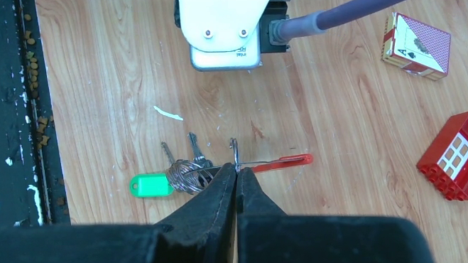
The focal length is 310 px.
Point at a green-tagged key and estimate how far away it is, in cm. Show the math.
Position in the image: (149, 186)
Edge pixels: (130, 186), (169, 184)
Size in the image = sqrt((169 - 130)**2 + (186 - 184)**2) = 39 px
Actual size ~ 4.0 cm
Depth = focal length * actual size / size in the image = 310 * 4.0 / 39 = 31.8 cm
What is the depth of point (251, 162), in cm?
33.7
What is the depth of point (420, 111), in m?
0.409
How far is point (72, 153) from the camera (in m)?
0.301
